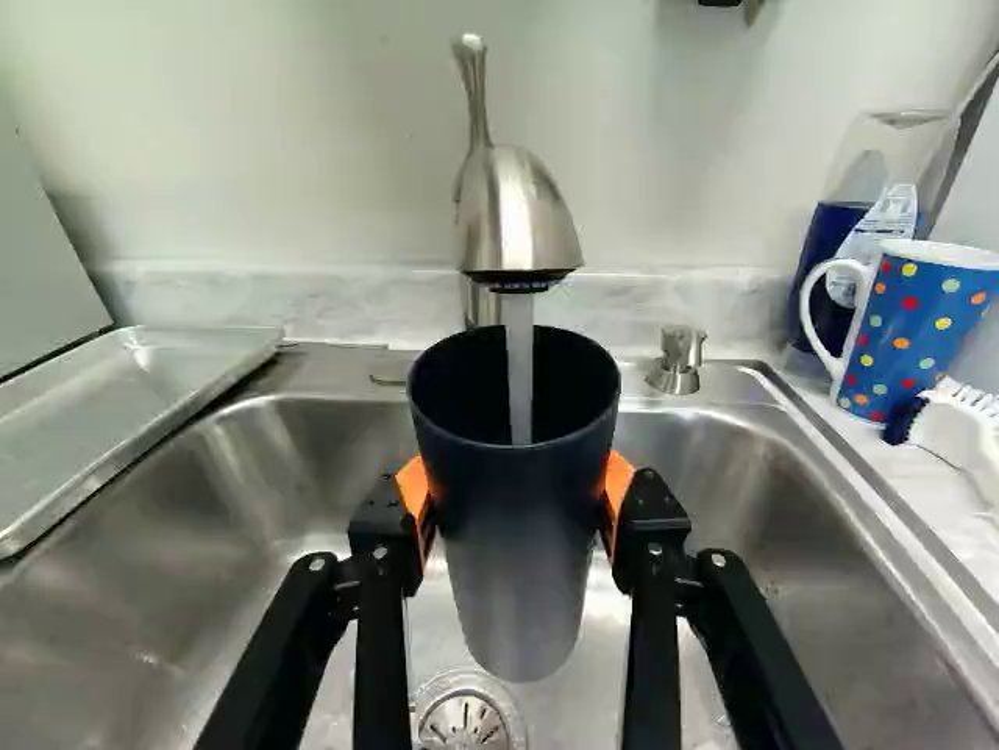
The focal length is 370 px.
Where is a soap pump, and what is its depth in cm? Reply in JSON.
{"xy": [679, 355], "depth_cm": 36.1}
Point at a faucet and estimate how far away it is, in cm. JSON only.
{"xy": [514, 219], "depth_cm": 13.8}
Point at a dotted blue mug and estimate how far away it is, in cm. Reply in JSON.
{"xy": [920, 328], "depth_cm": 27.9}
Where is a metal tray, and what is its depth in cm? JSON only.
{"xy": [135, 410], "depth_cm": 35.2}
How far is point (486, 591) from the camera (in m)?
0.144
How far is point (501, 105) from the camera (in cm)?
36.4
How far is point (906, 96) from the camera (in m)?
0.325
